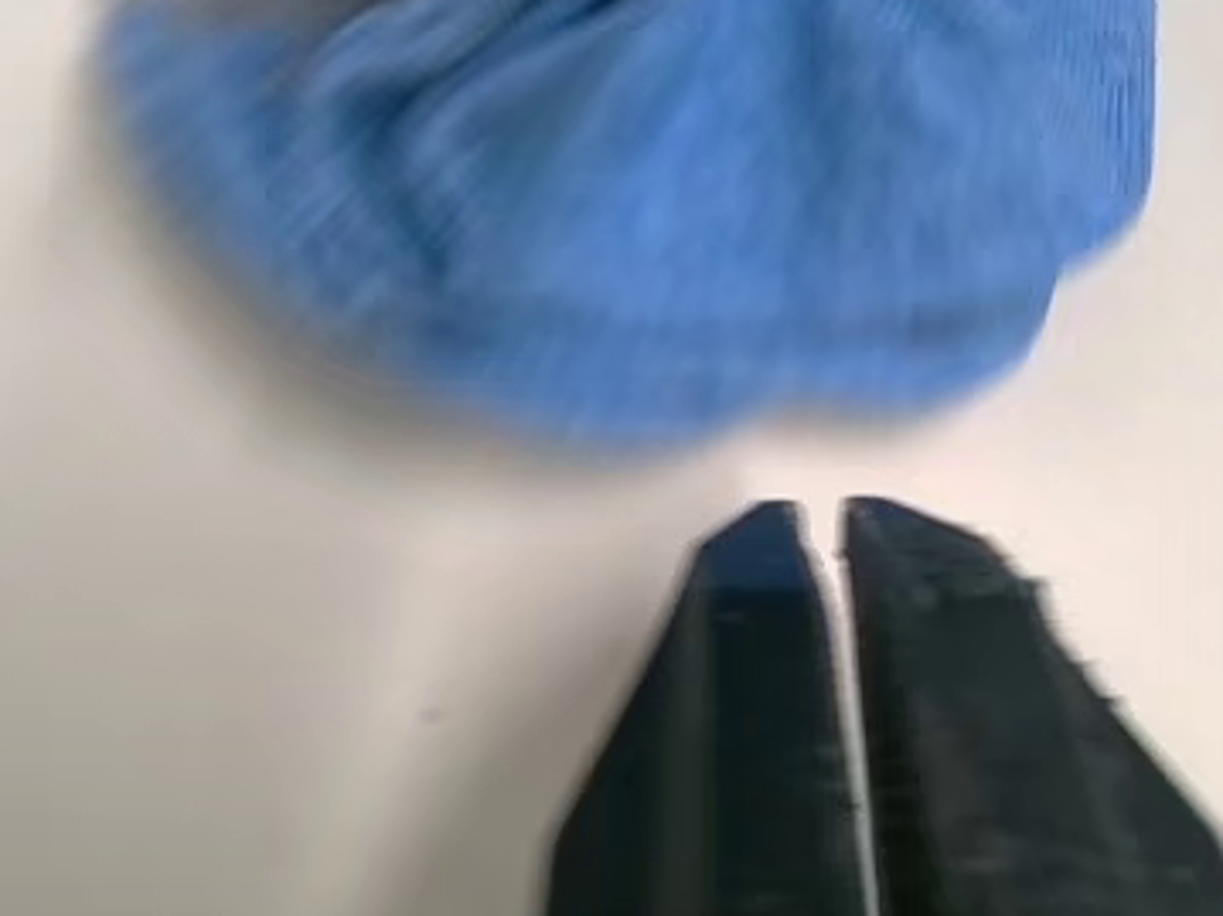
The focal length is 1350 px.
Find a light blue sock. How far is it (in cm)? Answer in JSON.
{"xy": [621, 154], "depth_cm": 11.4}
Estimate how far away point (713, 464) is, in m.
0.121
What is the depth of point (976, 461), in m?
0.133
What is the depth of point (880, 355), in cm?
12.7
